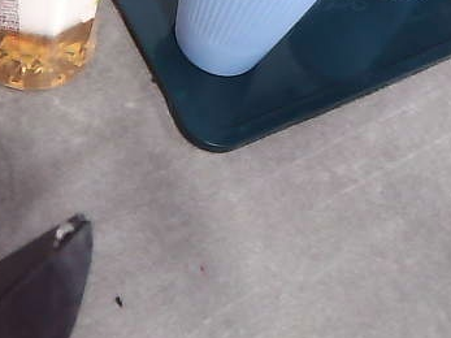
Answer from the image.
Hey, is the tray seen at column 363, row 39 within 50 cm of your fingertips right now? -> Yes
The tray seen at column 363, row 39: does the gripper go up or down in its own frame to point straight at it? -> Down
